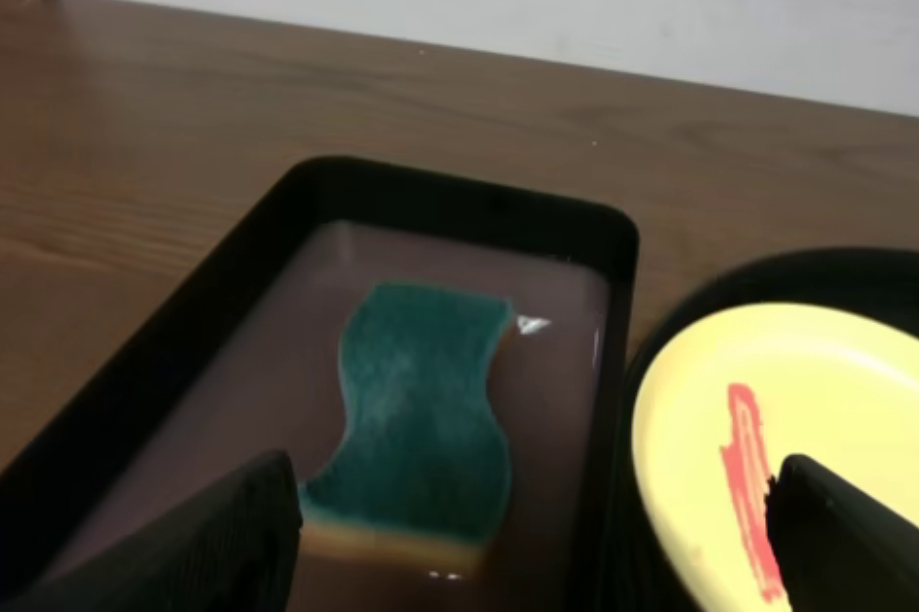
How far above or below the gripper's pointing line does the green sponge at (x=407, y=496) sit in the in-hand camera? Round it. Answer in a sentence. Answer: In the gripper's own frame, the green sponge's up/down displacement from the approach line is 4 in down.
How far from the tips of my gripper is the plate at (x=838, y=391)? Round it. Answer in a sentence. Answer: The straight-line distance between the gripper tips and the plate at (x=838, y=391) is 10 in.
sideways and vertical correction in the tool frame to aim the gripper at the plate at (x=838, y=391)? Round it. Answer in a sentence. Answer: To line the gripper up with the plate at (x=838, y=391) in its own frame, it should move 6 in right and 4 in down.
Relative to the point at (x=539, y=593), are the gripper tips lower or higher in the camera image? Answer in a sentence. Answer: In the camera image, the gripper tips appear higher than the point at (x=539, y=593).
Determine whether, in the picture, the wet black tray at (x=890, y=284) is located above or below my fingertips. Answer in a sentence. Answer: In the picture, the wet black tray at (x=890, y=284) is above the fingertips.
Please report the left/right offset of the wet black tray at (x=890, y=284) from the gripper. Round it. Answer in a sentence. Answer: Lining my fingers up with the wet black tray at (x=890, y=284) takes a sideways move of 8 in right.
